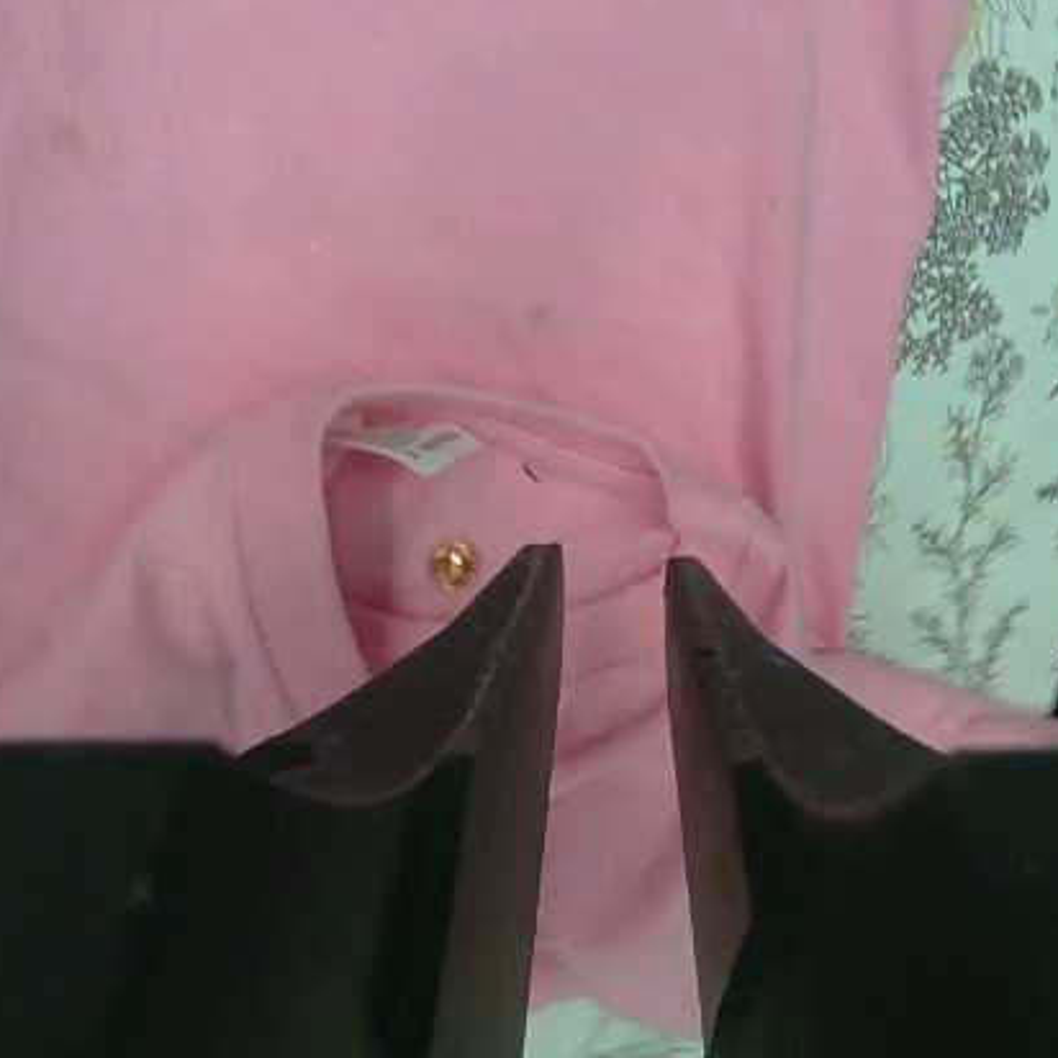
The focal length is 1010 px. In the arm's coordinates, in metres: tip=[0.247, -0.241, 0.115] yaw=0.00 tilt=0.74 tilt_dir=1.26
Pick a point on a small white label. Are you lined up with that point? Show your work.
Small white label: at (424, 448)
Spot straight below the gripper: (508, 457)
Gap right in the picture ≈ -0.021 m
Gap up in the picture ≈ 0.007 m
Picture right, in the arm's axes = (cos(yaw), sin(yaw)) = (cos(0.00), sin(0.00)) = (1.000, 0.000)
Picture up, in the arm's axes = (-sin(yaw), cos(yaw)) = (0.000, 1.000)
Move = gap right × picture right + gap up × picture up = -0.021 × (1.000, 0.000) + 0.007 × (0.000, 1.000) = (-0.021, 0.007) m
Target = tip + move = (0.247, -0.241) + (-0.021, 0.007) = (0.226, -0.234) m
Length of the move = √((-0.021)² + 0.007²) = 0.022 m
Lined up (within 0.02 m)? 0.022 ≥ 0.02, so no
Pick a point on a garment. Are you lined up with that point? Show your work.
Garment: at (237, 139)
Spot straight below the gripper: (508, 457)
Gap right in the picture ≈ -0.056 m
Gap up in the picture ≈ 0.070 m
Picture right, in the arm's axes = (cos(yaw), sin(yaw)) = (cos(0.00), sin(0.00)) = (1.000, 0.000)
Picture up, in the arm's axes = (-sin(yaw), cos(yaw)) = (0.000, 1.000)
Move = gap right × picture right + gap up × picture up = -0.056 × (1.000, 0.000) + 0.070 × (0.000, 1.000) = (-0.056, 0.070) m
Target = tip + move = (0.247, -0.241) + (-0.056, 0.070) = (0.191, -0.171) m
Length of the move = √((-0.056)² + 0.070²) = 0.090 m
Lined up (within 0.02 m)? 0.090 ≥ 0.02, so no
